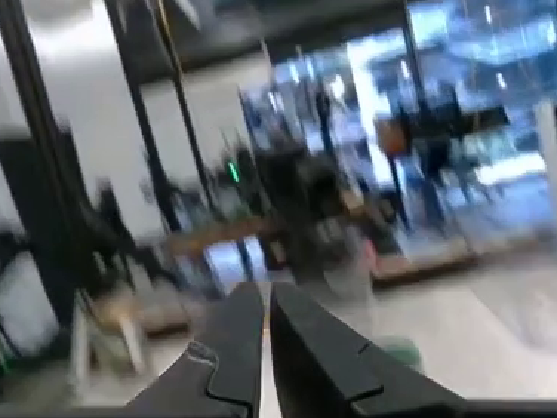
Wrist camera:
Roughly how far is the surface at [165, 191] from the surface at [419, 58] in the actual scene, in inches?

They're about 89.9 inches apart.

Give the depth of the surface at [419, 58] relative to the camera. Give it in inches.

157.4 inches, roughly.

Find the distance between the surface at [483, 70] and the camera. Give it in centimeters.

399.4 centimeters, roughly.

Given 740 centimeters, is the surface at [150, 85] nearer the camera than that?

Yes

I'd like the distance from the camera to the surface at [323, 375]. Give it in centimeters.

The depth is 6.7 centimeters.

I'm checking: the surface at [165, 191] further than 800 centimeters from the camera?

No

